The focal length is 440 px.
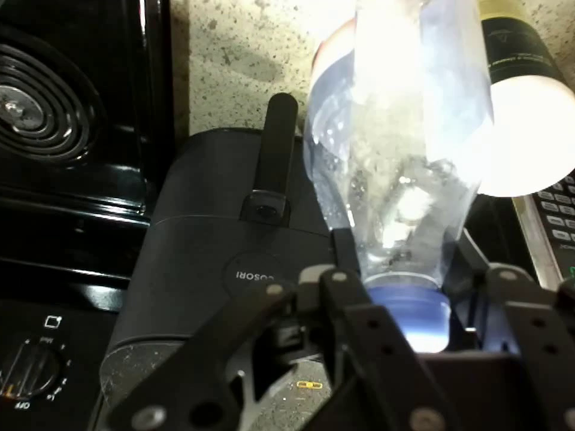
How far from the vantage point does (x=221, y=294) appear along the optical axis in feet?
1.299

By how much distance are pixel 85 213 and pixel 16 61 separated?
21.4cm

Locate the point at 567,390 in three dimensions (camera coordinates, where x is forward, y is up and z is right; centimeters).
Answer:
(7.2, -3.0, 4.8)

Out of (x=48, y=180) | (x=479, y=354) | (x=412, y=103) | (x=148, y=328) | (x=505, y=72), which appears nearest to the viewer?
(x=479, y=354)

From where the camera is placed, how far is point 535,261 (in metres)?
0.352

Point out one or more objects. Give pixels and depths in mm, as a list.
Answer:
- blue cap (406, 312): 138 mm

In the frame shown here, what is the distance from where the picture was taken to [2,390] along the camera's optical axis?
1.514ft

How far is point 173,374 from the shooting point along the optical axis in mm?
90

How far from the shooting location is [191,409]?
0.082 m

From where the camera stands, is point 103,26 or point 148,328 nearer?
point 148,328

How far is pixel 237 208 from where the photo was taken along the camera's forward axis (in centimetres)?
46.0

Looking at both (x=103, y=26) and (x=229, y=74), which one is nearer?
(x=103, y=26)

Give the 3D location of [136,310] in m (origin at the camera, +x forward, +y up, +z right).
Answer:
(0.401, -0.085, -0.133)

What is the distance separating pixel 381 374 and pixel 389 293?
0.065m

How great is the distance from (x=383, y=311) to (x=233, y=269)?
321mm

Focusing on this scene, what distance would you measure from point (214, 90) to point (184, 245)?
0.647 ft

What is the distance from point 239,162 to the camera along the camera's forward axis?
0.507 meters

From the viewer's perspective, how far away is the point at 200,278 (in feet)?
1.338
